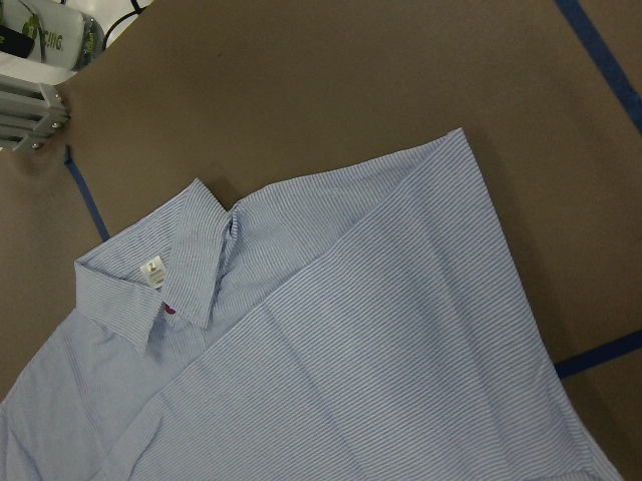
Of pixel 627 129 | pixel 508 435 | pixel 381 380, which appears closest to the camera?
pixel 627 129

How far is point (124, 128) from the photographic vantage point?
1.359 feet

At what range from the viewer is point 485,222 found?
0.293 m

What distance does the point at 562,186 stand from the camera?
282 millimetres

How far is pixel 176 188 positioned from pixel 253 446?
223 mm

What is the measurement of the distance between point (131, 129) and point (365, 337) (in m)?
0.272

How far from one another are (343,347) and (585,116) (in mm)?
217

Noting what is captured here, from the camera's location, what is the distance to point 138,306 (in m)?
0.410

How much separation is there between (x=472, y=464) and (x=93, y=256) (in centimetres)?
36.3

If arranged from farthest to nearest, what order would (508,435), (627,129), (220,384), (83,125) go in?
(83,125)
(220,384)
(508,435)
(627,129)

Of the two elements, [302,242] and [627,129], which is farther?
[302,242]

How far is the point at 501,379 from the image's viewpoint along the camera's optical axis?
0.297 meters

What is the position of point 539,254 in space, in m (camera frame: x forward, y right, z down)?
(0.289, 0.135, 0.009)

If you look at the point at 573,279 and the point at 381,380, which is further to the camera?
the point at 381,380

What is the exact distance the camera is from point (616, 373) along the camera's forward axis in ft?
0.906

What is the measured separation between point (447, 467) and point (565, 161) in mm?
213

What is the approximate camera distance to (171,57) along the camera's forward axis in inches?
15.36

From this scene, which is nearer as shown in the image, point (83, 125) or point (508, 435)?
point (508, 435)

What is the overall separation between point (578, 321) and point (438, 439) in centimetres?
12.0

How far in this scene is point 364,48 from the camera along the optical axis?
0.326m

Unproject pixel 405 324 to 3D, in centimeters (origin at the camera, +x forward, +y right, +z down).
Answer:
(32.0, 5.8, 5.9)

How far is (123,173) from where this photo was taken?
418 millimetres

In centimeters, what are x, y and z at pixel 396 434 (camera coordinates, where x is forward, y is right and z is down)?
(32.7, 5.2, 13.8)
